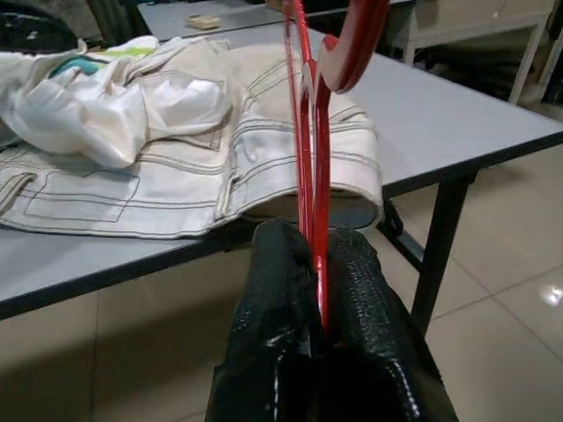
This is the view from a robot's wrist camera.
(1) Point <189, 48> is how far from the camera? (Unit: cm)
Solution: 50.5 cm.
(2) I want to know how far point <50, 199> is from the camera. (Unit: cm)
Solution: 28.7 cm.
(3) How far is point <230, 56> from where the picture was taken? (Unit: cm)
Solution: 46.8 cm.
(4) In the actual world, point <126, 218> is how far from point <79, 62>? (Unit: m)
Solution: 0.221 m.
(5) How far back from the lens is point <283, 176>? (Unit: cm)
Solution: 23.3 cm.
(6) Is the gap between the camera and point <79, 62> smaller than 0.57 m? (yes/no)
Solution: Yes.
